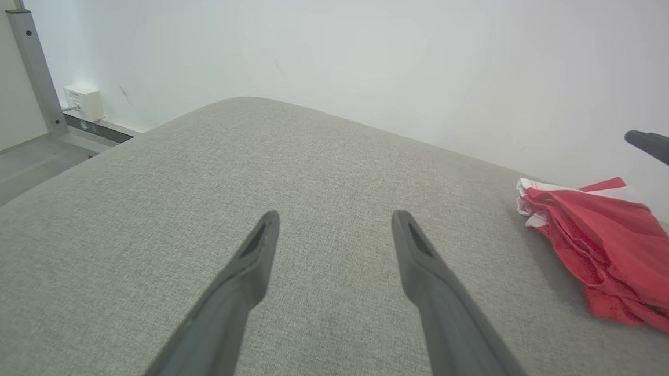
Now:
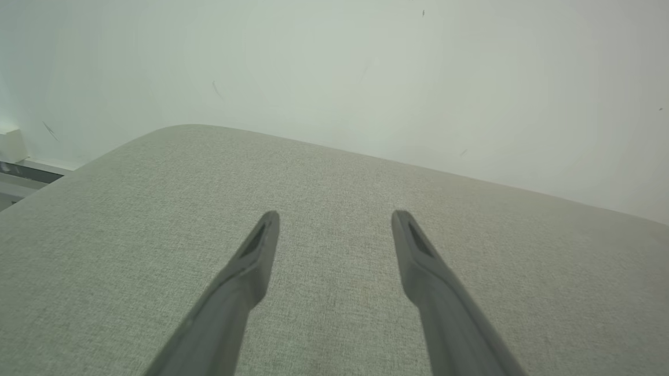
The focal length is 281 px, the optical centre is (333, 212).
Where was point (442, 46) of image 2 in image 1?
[517, 32]
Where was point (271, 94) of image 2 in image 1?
[331, 73]
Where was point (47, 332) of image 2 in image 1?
[134, 262]
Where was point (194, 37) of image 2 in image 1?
[263, 12]
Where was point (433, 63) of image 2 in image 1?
[505, 50]
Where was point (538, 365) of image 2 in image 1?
[586, 366]
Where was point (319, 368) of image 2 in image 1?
[368, 330]
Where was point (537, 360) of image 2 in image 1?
[585, 361]
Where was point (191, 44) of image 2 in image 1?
[260, 19]
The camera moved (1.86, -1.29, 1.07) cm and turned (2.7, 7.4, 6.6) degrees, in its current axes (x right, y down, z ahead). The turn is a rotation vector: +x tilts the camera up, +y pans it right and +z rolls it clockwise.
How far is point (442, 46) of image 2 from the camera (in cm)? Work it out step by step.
Match in image 1: (517, 32)
Lens distortion: too large to triangulate
Estimated depth ≈ 55.0 cm
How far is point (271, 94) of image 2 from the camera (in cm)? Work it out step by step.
Match in image 1: (331, 73)
Lens distortion: small
Corrected for the turn = (331, 73) rotated by (-2.7, -7.4, -6.6) degrees = (280, 91)
Parallax in x = 280 - 271 = 9 px, too small to triangulate
Estimated depth ≈ 62.1 cm
